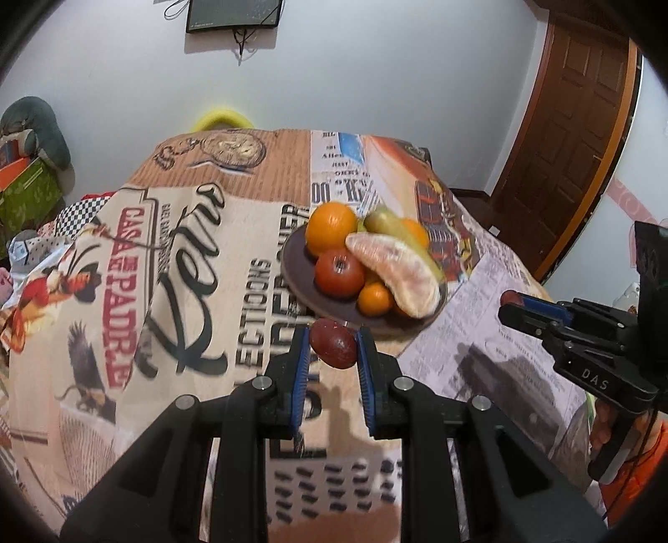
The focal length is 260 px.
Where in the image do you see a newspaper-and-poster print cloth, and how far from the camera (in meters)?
[188,259], 0.242 meters

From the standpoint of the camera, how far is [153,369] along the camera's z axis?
0.514 ft

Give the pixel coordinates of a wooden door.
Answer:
(576, 125)

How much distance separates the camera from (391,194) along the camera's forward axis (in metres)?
0.417

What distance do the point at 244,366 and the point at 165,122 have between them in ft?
4.067

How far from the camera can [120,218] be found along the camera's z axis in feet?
0.830

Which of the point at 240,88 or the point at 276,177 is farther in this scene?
the point at 240,88

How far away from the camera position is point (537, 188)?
1444 mm

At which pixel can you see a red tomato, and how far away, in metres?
(339,272), 0.234 metres

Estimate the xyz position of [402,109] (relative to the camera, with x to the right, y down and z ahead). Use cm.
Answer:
(38.7, -91.4, 123.4)

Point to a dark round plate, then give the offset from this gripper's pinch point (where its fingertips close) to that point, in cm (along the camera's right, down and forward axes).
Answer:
(294, 267), offset (-4.1, -3.6, 13.4)

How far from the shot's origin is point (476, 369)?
0.222 m

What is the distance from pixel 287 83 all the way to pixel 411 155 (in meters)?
0.836

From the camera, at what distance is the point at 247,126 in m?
1.036

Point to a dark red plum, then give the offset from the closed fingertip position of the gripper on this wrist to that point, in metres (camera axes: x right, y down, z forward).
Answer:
(334, 343), offset (0.000, -0.002, -0.023)

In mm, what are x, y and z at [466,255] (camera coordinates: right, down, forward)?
(199, -21, 351)

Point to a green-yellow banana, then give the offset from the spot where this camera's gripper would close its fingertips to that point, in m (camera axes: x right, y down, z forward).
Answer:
[386, 224], offset (0.053, -0.080, 0.123)

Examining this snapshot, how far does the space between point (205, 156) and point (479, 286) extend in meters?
0.468

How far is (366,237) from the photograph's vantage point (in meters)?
0.242

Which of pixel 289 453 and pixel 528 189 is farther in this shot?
pixel 528 189

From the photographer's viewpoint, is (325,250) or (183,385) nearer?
(183,385)

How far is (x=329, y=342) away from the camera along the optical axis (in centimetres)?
10.9

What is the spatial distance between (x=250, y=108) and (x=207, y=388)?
121.9cm
